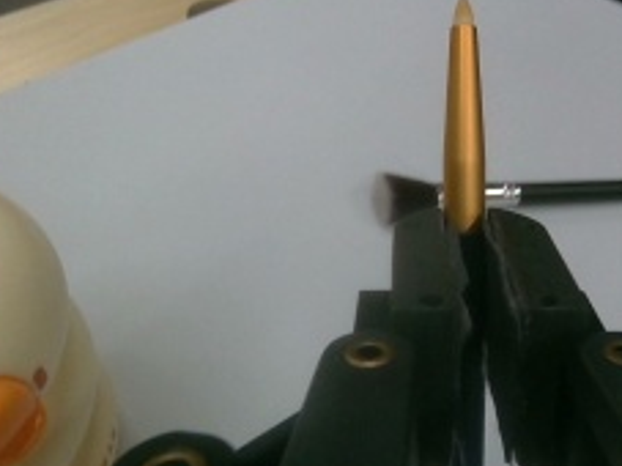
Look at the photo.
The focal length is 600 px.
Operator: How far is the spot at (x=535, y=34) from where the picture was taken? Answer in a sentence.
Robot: The estimated depth of the spot at (x=535, y=34) from the camera is 42.2 centimeters.
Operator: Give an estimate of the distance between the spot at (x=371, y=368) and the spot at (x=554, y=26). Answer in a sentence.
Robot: In the real scene, the spot at (x=371, y=368) and the spot at (x=554, y=26) are separated by 44.3 centimeters, point to point.
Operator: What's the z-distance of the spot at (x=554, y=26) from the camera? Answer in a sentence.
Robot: The distance from the camera to the spot at (x=554, y=26) is 43.3 centimeters.
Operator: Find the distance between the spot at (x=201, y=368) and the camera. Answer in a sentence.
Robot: From the viewpoint of this photo, the spot at (x=201, y=368) is 24.0 centimeters away.
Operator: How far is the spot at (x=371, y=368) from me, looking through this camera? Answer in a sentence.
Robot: The z-distance from the camera to the spot at (x=371, y=368) is 6.9 centimeters.
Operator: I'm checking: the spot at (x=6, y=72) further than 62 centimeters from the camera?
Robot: no
